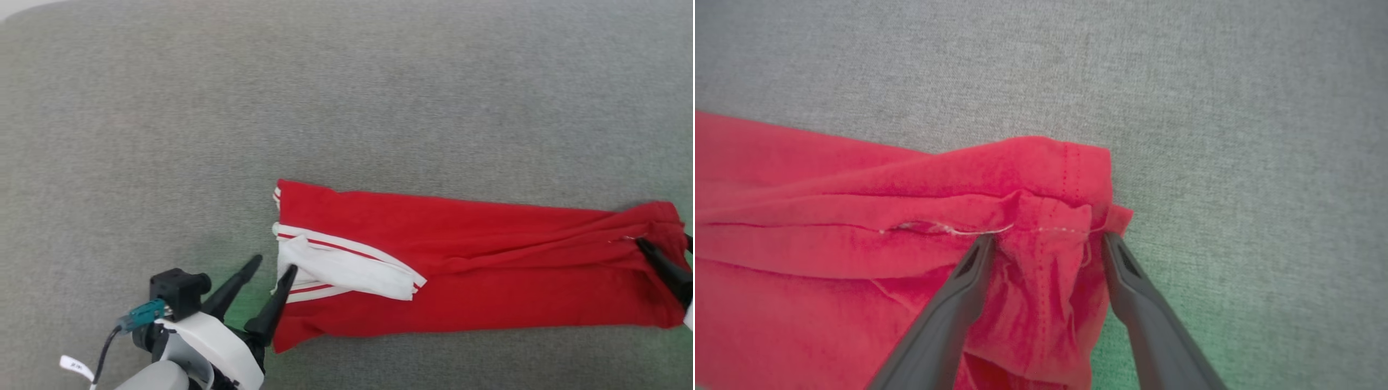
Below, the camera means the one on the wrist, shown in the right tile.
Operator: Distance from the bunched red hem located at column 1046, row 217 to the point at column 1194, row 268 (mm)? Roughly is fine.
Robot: 60 millimetres.
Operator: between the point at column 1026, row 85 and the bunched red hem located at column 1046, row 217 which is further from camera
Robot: The point at column 1026, row 85.
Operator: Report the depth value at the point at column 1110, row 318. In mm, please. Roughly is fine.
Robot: 99 millimetres.
